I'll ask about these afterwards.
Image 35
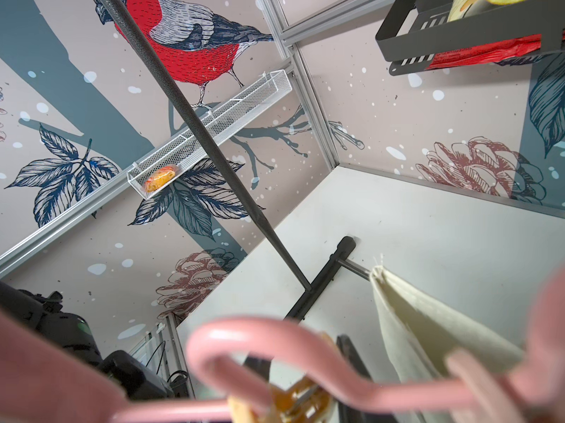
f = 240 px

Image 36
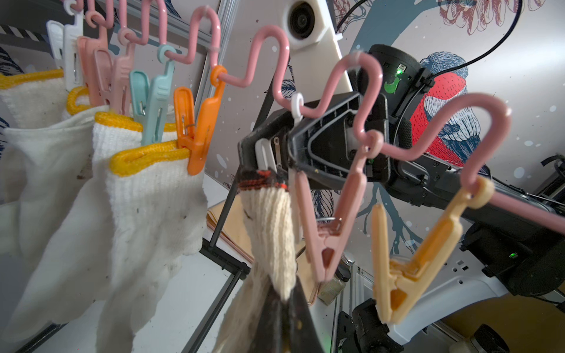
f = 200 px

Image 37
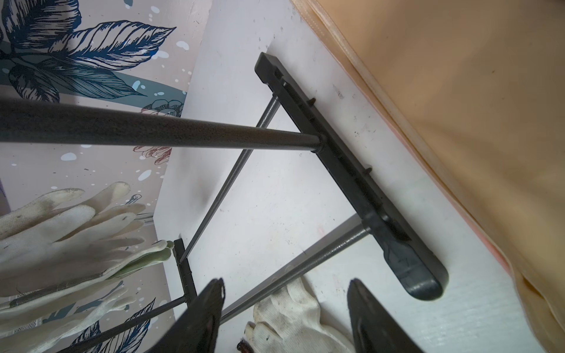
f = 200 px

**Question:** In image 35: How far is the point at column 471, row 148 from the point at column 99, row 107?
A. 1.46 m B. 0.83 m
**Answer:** B. 0.83 m

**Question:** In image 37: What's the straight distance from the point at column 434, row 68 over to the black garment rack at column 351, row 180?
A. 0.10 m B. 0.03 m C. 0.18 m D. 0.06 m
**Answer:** A. 0.10 m

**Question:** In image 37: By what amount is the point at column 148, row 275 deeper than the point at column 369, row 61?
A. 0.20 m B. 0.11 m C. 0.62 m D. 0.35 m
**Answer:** C. 0.62 m

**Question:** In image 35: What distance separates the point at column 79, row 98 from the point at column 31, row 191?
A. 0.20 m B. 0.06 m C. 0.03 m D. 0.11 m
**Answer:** A. 0.20 m

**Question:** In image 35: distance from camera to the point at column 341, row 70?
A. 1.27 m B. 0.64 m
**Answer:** B. 0.64 m

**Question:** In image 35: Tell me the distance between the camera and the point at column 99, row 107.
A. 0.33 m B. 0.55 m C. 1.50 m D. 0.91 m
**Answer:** B. 0.55 m

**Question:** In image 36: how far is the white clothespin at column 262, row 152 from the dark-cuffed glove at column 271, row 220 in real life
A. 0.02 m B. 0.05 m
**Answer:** B. 0.05 m

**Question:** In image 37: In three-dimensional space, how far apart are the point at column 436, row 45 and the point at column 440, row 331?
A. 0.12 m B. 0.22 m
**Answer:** B. 0.22 m

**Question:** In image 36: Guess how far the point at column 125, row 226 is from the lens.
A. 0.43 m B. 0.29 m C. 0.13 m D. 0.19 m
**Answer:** C. 0.13 m

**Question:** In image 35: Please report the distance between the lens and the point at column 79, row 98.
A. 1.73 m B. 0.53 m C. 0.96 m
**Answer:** B. 0.53 m

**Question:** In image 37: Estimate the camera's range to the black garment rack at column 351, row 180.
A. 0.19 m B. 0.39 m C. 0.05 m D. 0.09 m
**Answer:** A. 0.19 m

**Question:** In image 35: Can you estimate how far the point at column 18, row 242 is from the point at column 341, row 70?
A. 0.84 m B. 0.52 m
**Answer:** A. 0.84 m

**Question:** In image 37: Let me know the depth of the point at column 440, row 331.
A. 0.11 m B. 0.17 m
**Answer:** B. 0.17 m

